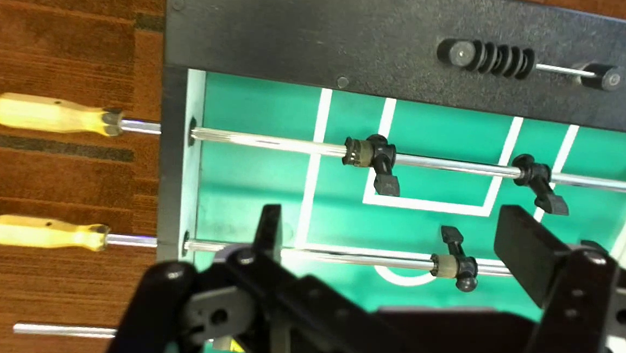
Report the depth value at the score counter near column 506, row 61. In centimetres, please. 39 centimetres
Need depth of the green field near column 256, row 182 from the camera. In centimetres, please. 57 centimetres
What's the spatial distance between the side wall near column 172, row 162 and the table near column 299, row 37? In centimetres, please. 19 centimetres
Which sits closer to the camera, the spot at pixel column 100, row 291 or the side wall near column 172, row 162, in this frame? the side wall near column 172, row 162
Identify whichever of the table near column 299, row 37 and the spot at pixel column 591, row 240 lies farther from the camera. the spot at pixel column 591, row 240
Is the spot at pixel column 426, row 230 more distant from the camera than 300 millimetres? yes
